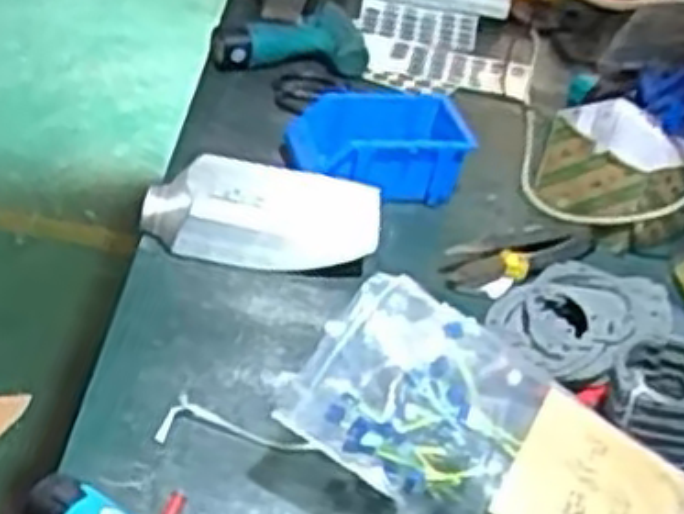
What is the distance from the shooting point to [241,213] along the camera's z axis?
1.215m

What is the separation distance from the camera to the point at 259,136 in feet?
4.655

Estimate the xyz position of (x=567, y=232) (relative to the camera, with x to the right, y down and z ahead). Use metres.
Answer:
(0.243, -0.025, 1.362)

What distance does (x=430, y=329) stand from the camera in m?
1.117

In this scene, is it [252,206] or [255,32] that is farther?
[255,32]

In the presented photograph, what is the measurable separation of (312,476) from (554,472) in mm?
194

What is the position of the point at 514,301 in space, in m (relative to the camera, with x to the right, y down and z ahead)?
(0.166, 0.045, 1.202)

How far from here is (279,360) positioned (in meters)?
1.105

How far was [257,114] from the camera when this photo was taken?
1495 millimetres

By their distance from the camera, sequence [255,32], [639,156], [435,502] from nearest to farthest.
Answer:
1. [435,502]
2. [639,156]
3. [255,32]

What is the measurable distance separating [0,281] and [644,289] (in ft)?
4.616

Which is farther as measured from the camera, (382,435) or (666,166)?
(666,166)

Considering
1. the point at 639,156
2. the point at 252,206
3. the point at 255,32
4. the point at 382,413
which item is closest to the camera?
the point at 382,413

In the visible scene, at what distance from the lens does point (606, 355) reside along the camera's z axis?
1.169 meters

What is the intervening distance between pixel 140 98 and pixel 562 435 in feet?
6.971

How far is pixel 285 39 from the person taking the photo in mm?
1591

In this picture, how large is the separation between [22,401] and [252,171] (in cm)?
40.4

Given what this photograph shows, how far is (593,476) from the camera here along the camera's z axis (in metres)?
0.939

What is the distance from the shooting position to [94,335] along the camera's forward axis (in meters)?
2.065

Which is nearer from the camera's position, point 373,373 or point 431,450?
point 431,450

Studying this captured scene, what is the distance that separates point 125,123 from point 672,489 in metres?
2.127

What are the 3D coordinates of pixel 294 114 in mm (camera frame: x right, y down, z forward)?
(-59, -170, 1470)

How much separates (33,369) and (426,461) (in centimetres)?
123.6
